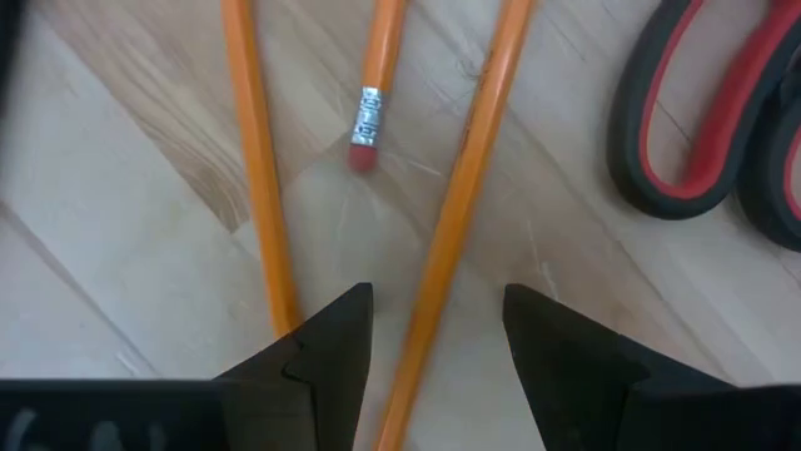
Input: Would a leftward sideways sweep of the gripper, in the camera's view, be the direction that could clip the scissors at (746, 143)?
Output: no
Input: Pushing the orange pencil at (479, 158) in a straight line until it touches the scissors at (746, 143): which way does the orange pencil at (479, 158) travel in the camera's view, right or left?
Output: right
